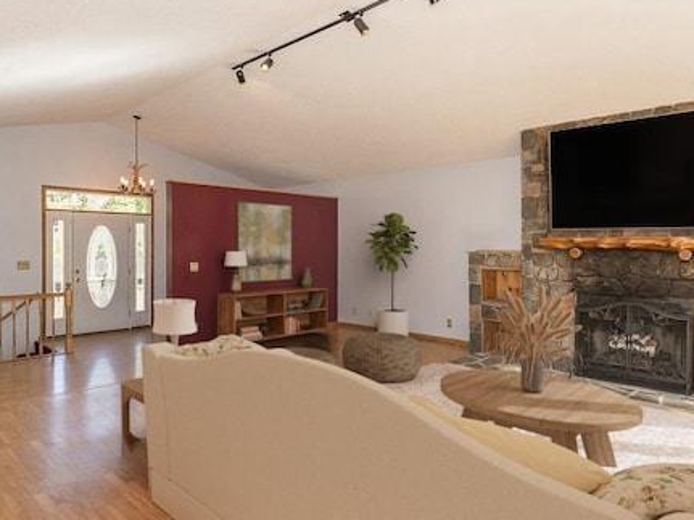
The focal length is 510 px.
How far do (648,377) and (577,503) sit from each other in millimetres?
4732

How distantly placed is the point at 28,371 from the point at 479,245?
18.3 feet

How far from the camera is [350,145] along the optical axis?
7170 millimetres

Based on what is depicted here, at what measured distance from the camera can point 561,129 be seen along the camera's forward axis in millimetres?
5477

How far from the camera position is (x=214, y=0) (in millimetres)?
3135

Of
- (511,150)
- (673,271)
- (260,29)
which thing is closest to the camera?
(260,29)

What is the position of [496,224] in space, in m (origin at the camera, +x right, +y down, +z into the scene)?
(1.97, -0.46, 6.73)

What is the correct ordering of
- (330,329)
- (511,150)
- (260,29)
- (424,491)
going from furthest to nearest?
(330,329)
(511,150)
(260,29)
(424,491)

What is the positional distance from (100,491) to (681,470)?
274cm

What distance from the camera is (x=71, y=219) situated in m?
7.77

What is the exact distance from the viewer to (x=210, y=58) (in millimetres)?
4869

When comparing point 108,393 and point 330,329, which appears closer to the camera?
point 108,393

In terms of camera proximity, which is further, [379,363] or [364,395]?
[379,363]

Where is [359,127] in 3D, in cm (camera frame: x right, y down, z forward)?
(16, -167, 651)

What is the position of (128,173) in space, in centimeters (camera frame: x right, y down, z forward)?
(-356, -141, 830)

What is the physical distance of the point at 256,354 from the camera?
1804mm

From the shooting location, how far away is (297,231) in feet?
24.8

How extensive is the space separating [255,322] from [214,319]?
64 centimetres

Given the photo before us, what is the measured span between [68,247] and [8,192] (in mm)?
1099

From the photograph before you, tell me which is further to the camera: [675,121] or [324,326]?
[324,326]

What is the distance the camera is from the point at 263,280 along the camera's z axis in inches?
275

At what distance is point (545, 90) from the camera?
4892mm

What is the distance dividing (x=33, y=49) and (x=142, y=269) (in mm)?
5716
